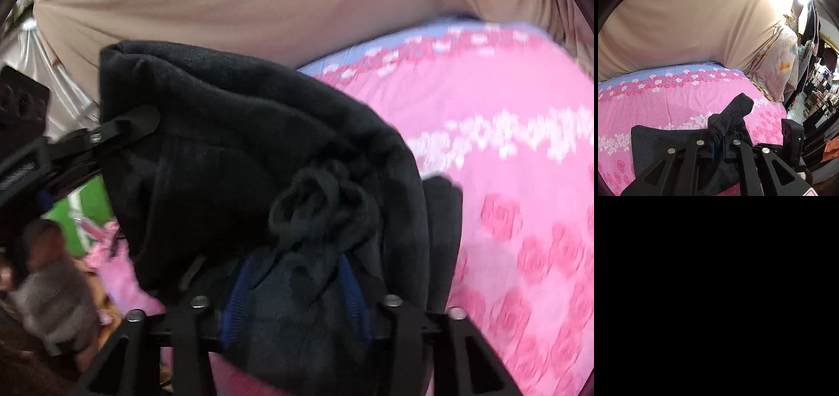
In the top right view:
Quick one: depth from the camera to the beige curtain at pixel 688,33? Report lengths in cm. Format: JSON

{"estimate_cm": 32.1}

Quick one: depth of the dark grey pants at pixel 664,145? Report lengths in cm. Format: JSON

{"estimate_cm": 17.4}

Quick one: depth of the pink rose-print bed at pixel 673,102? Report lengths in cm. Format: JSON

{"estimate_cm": 31.0}

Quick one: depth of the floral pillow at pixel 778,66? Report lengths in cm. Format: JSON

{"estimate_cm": 48.7}

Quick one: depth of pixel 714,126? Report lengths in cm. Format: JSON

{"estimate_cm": 9.5}

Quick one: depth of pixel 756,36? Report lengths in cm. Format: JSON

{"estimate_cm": 47.8}

